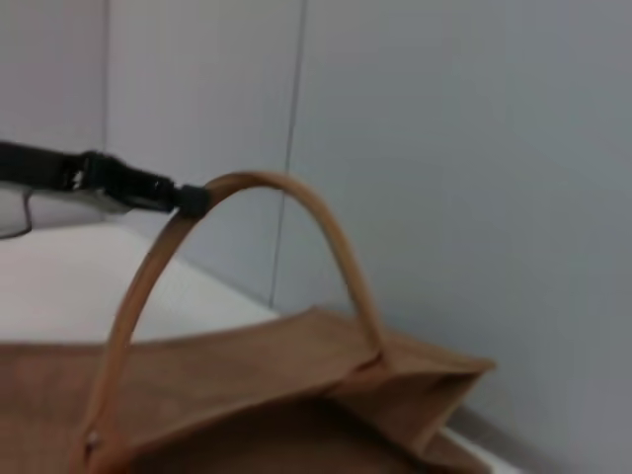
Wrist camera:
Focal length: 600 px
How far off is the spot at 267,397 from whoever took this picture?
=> Roughly 0.440 metres
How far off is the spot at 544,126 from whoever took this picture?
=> Roughly 0.422 metres
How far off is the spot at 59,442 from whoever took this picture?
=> Roughly 0.391 metres
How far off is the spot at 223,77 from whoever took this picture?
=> Roughly 0.640 metres
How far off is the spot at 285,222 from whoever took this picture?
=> Roughly 0.618 metres
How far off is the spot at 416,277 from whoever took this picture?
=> Roughly 0.501 metres
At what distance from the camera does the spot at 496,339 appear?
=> Roughly 0.459 metres
